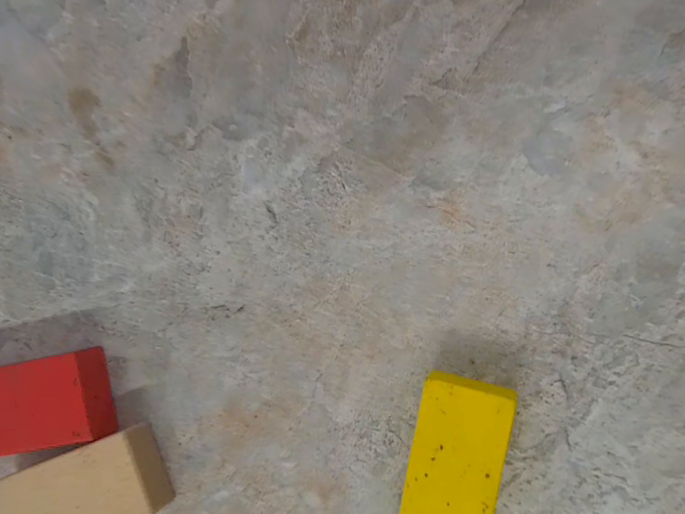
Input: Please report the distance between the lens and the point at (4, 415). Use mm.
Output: The depth of the point at (4, 415) is 240mm.
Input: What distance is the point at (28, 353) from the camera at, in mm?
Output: The distance between the lens and the point at (28, 353) is 255mm.
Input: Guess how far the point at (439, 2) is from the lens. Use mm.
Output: The point at (439, 2) appears at a camera distance of 206mm.
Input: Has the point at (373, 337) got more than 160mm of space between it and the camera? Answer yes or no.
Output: Yes.
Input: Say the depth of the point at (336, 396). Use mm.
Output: By my estimate, the point at (336, 396) is 217mm from the camera.
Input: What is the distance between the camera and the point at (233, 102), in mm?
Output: Seen from the camera, the point at (233, 102) lies at a depth of 229mm.
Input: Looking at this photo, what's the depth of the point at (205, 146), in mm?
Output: The camera is separated from the point at (205, 146) by 232mm.
